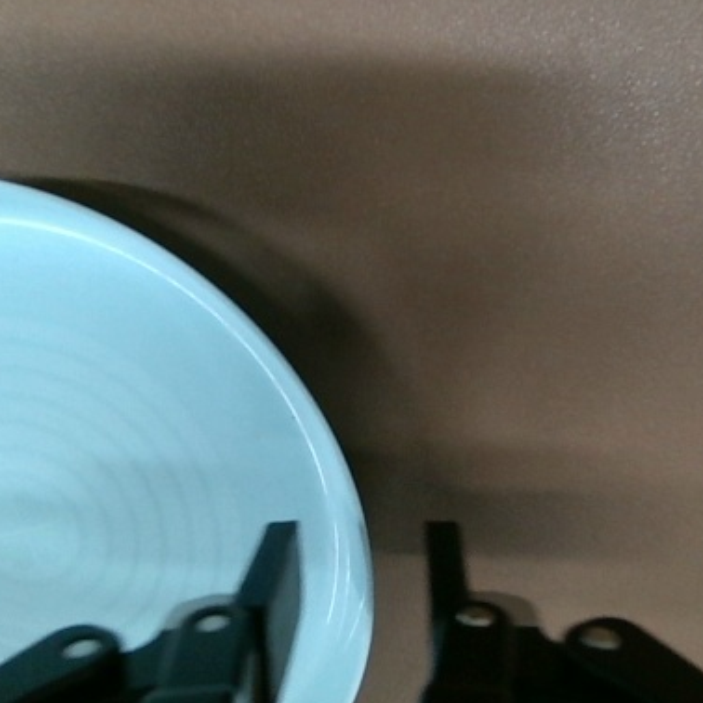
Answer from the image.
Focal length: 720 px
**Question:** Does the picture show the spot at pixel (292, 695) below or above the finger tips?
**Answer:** The spot at pixel (292, 695) appears below the finger tips in the picture.

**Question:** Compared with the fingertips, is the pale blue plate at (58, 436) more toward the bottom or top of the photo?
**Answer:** The pale blue plate at (58, 436) is nearer the top of the photo than the fingertips.

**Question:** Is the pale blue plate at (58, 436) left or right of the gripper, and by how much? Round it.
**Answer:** Roughly 7 cm left for the pale blue plate at (58, 436).

